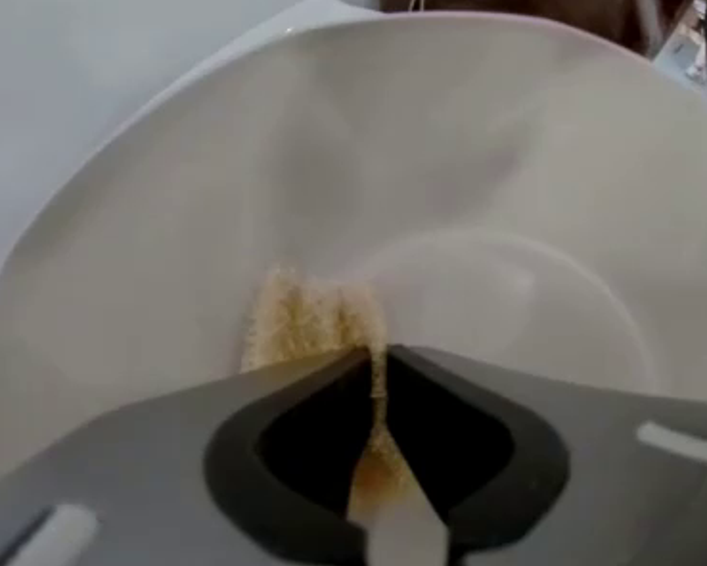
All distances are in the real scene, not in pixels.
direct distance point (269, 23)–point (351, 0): 15.9 cm
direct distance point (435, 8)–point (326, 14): 14.5 cm
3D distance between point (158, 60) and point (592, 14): 37.9 cm
